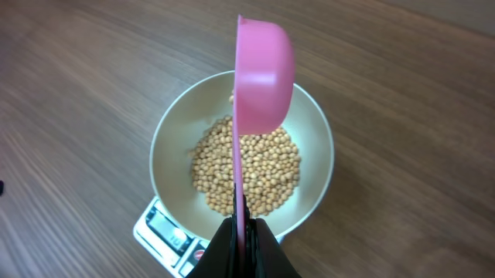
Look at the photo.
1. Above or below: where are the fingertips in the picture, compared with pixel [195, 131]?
below
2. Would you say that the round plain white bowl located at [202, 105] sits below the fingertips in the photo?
nope
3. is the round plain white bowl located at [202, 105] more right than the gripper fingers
nope
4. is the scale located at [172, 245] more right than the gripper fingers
nope
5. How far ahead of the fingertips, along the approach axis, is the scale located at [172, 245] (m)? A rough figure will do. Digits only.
0.14
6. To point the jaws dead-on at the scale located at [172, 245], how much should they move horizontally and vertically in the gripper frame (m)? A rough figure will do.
0.08 to the left; 0.16 down
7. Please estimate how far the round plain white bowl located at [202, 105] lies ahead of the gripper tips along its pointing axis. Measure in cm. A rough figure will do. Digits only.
20
